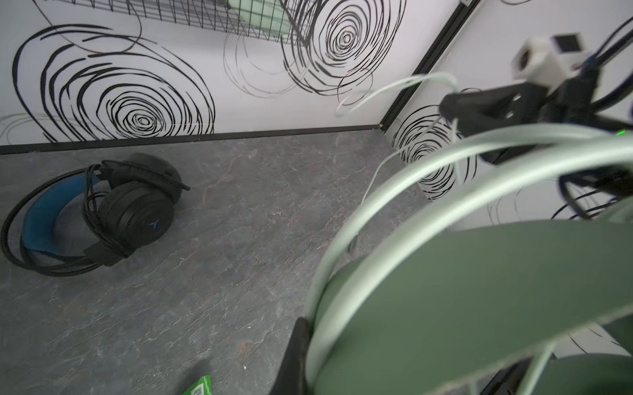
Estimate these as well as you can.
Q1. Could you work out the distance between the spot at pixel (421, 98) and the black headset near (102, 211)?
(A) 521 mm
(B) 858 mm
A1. (B) 858 mm

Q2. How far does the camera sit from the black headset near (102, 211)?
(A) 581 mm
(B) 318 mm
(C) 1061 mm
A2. (B) 318 mm

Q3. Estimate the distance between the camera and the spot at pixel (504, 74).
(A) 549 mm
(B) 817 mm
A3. (A) 549 mm

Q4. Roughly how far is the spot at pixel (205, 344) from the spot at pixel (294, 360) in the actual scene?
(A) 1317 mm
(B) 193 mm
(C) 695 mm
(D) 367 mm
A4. (D) 367 mm

